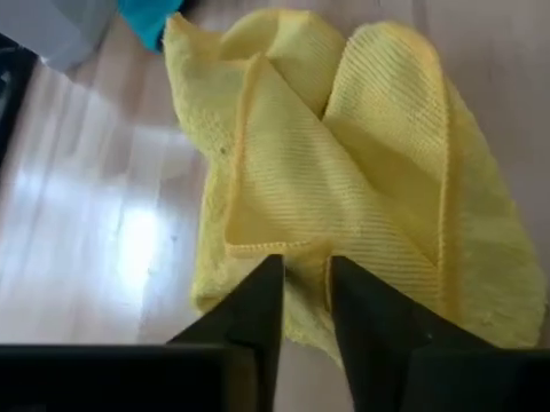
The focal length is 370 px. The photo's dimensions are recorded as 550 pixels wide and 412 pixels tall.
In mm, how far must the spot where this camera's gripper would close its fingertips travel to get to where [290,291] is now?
10

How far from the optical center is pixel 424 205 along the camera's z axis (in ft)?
0.390

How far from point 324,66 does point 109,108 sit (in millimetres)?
257

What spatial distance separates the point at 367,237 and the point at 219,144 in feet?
0.257

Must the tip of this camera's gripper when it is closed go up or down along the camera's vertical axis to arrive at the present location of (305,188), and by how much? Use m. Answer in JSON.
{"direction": "up", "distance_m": 0.026}

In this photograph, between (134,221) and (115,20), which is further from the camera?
(115,20)

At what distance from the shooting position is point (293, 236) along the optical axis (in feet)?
0.407

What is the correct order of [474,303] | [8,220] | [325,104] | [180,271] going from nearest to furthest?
[474,303], [325,104], [180,271], [8,220]

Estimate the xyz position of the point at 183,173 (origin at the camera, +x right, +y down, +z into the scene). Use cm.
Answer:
(-6.0, -2.2, 24.6)

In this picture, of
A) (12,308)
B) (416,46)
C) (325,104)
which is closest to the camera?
(416,46)

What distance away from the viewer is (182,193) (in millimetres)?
240

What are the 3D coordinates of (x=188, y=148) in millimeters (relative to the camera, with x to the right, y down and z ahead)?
(-58, -39, 252)

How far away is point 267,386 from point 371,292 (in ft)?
0.096

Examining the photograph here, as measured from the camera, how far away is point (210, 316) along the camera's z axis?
2.69 inches

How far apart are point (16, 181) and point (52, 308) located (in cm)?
21.3

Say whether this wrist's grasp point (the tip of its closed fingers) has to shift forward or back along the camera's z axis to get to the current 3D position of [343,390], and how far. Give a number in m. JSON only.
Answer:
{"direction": "forward", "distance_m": 0.033}

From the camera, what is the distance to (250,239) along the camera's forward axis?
130 millimetres

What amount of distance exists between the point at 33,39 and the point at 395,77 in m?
0.417

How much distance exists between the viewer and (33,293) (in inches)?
12.48

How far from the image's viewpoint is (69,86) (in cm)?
42.6

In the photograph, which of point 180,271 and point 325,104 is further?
point 180,271

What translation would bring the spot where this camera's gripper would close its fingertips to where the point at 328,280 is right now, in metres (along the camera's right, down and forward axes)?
(0.005, 0.002, 0.002)

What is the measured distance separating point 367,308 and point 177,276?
0.540 ft

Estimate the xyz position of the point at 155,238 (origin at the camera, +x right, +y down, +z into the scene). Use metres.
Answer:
(-0.078, 0.021, 0.242)

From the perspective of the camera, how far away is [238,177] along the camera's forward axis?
0.142 meters

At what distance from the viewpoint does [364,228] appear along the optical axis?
4.44 inches

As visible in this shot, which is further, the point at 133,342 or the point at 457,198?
the point at 133,342
